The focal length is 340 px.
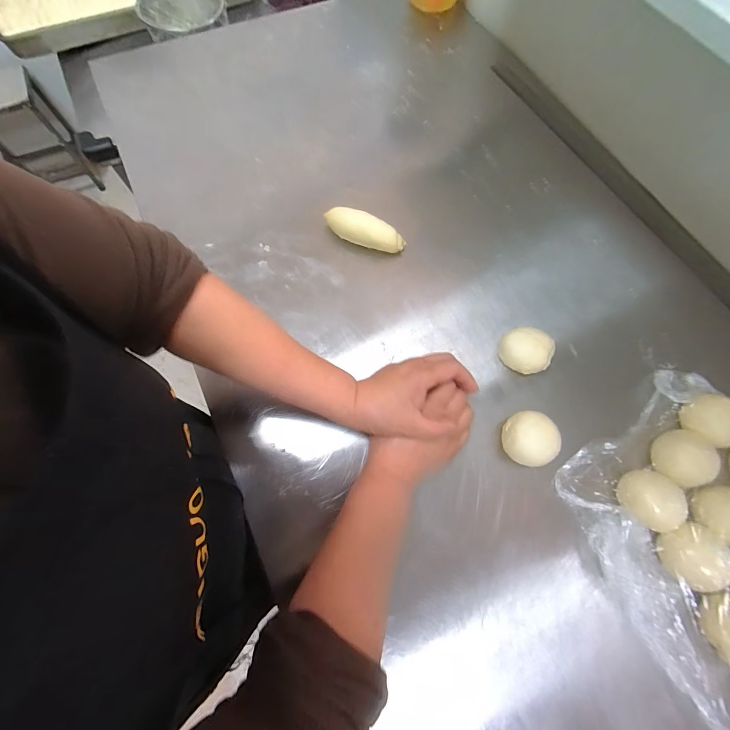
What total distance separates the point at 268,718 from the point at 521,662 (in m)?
0.25

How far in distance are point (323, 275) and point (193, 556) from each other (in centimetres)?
35.1

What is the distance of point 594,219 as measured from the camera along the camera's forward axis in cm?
49.2

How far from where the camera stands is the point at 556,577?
33.7 cm

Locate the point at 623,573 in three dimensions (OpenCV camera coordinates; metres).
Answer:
(0.252, 0.203, 0.328)

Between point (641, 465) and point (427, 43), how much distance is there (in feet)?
2.50

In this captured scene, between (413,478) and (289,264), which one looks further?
(289,264)

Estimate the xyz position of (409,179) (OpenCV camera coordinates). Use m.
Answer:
(0.070, -0.291, 0.529)

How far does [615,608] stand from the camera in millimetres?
328

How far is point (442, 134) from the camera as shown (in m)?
0.55

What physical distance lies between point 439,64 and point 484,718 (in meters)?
0.90

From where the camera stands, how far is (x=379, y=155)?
0.54 meters

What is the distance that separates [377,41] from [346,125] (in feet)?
0.70

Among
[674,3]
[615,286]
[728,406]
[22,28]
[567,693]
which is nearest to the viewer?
[674,3]

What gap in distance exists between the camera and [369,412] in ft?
1.04

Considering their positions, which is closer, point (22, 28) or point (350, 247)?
point (350, 247)

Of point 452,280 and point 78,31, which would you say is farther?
point 78,31

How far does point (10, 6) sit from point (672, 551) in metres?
1.54

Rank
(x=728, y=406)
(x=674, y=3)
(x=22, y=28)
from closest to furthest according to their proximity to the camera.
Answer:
(x=674, y=3)
(x=728, y=406)
(x=22, y=28)

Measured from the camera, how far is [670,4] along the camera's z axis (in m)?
0.27

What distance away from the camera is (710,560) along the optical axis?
320 millimetres

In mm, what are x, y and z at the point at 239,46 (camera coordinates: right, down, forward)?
(-230, -583, 616)

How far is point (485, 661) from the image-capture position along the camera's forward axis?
314mm
